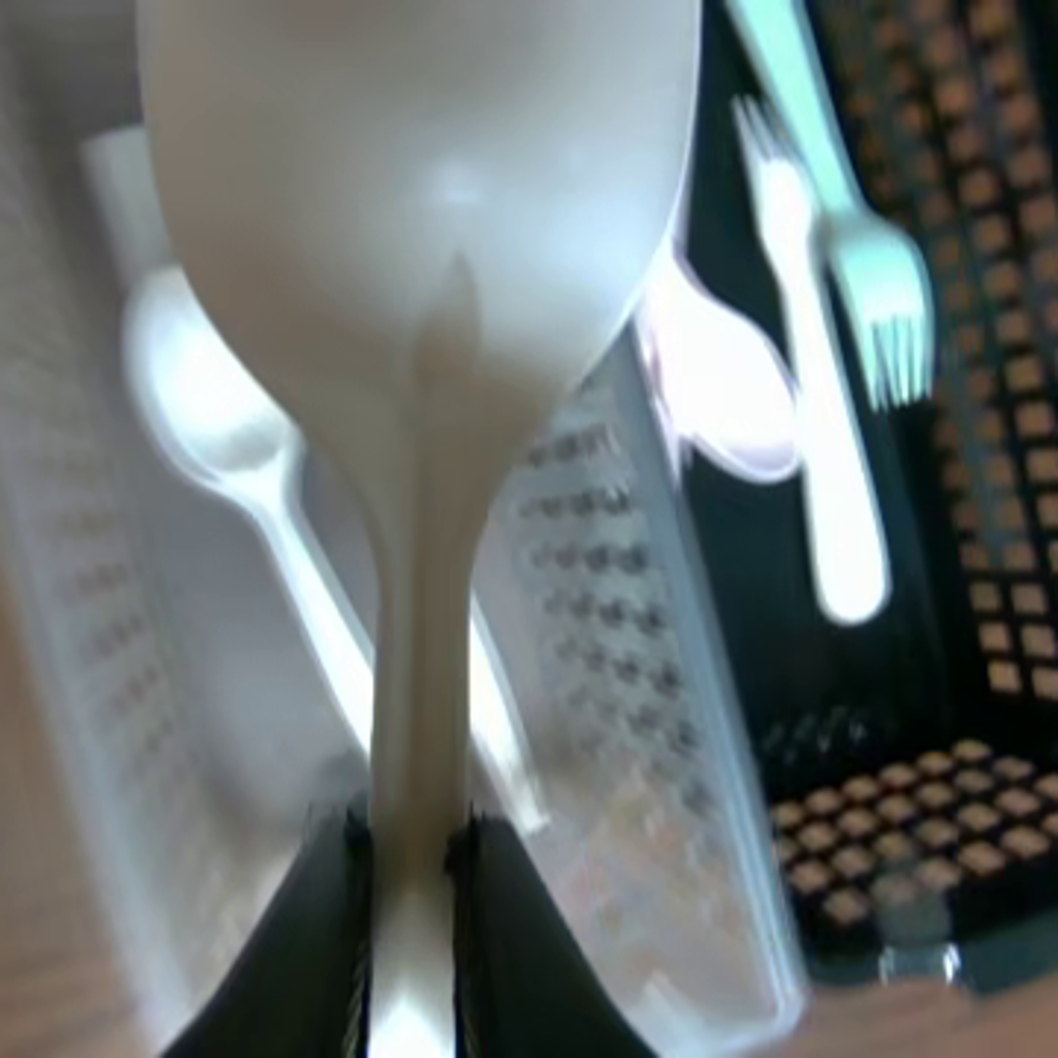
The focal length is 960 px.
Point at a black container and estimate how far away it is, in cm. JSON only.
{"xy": [1012, 736], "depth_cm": 26.8}
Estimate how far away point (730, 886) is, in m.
0.196
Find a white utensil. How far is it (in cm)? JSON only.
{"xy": [874, 254], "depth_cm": 26.1}
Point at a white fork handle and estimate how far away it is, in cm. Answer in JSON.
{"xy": [841, 498], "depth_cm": 27.9}
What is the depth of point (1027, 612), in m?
0.257
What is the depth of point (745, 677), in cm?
28.1
